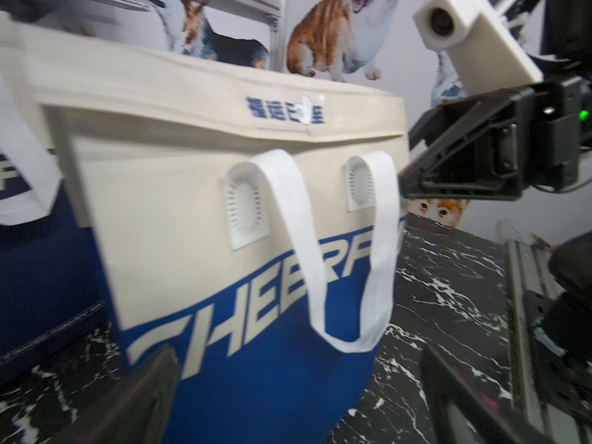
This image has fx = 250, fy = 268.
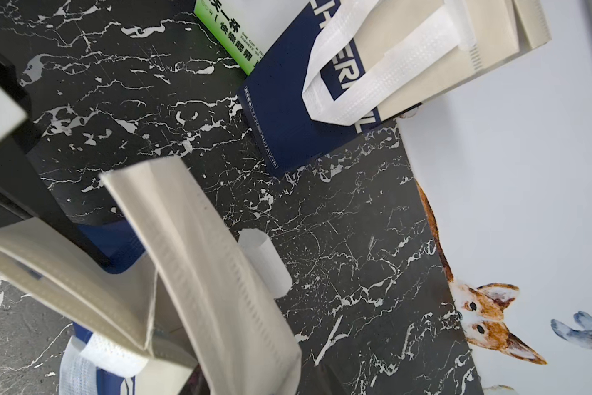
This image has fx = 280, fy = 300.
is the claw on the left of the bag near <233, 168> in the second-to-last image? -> no
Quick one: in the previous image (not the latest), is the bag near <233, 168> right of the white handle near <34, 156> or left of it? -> right
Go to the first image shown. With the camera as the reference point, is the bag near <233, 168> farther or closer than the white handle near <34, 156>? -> closer
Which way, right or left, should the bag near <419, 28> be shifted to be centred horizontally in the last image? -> left
